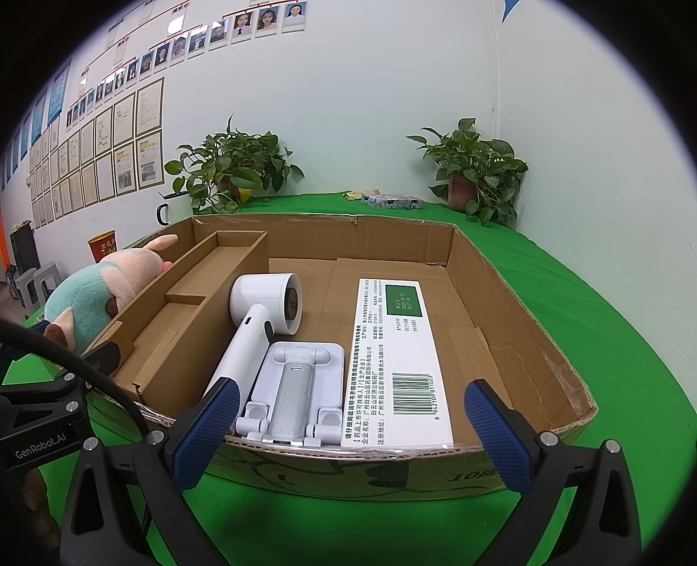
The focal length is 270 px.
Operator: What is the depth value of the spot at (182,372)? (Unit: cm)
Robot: Depth: 14.8 cm.
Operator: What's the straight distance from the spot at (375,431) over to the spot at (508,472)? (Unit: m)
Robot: Around 0.080 m.
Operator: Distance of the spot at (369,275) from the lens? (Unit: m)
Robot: Approximately 0.363 m.
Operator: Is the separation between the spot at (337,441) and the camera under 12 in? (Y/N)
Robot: Y
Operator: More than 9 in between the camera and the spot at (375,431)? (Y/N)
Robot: N
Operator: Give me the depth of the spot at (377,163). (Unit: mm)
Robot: Depth: 1021 mm.
